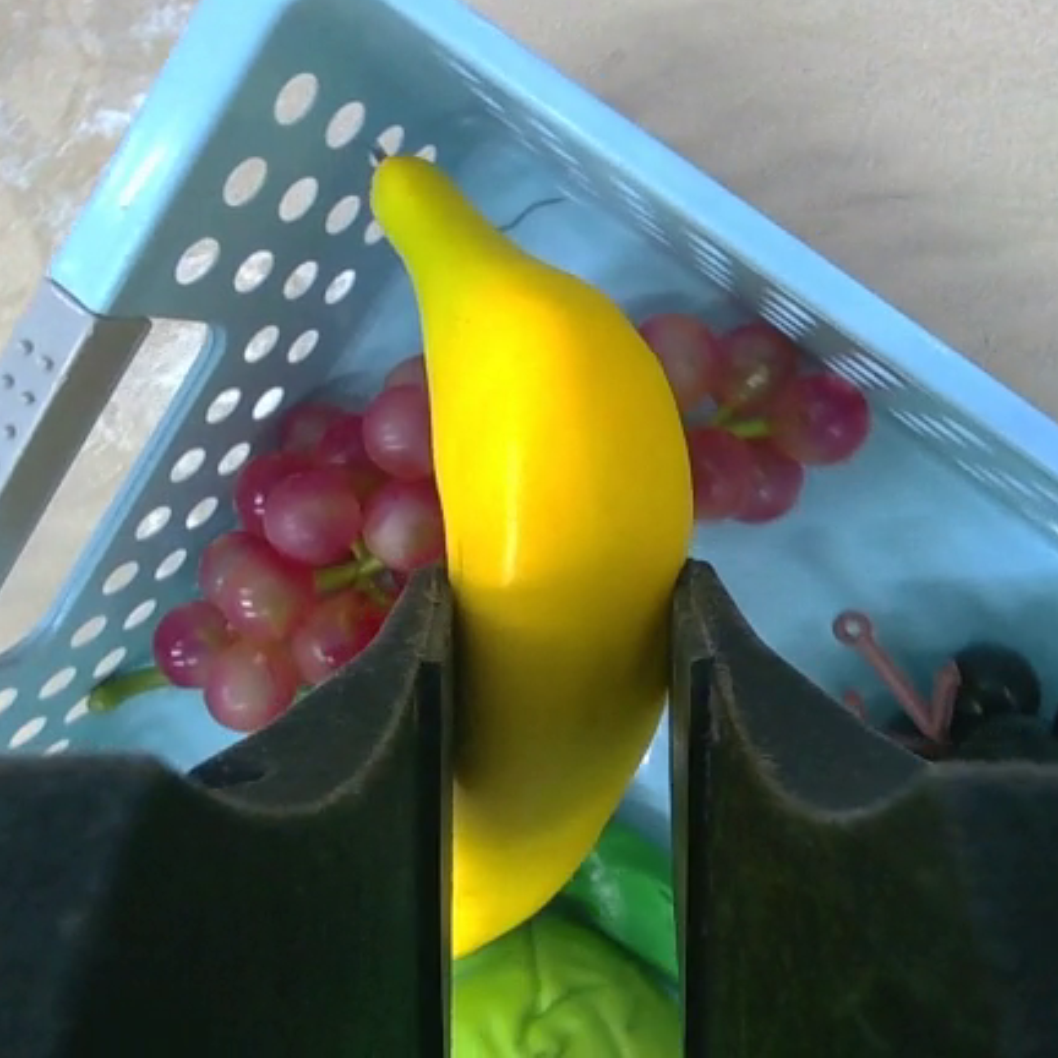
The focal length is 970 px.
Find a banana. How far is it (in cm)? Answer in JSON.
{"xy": [542, 422], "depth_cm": 11.9}
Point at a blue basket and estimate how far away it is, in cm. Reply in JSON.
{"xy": [145, 214], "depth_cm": 13.8}
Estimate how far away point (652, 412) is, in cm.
12.8
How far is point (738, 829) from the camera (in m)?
0.088
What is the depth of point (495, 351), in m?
0.123
